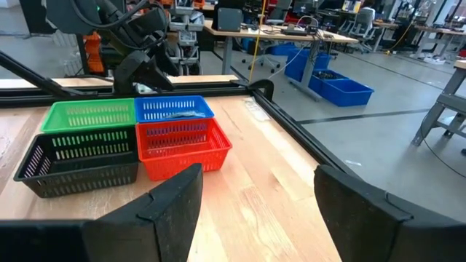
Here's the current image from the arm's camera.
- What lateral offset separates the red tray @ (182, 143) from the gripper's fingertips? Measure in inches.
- left 4.6 inches
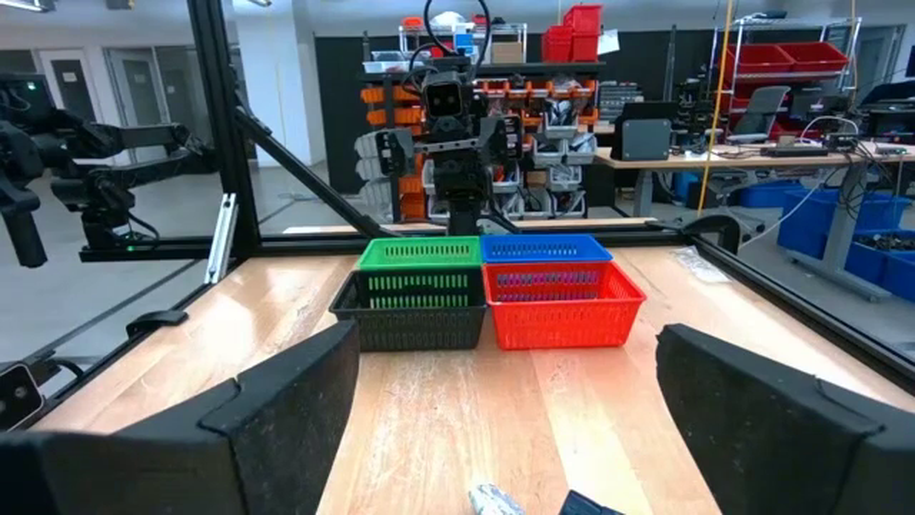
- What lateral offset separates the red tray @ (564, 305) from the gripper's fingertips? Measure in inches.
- right 3.3 inches
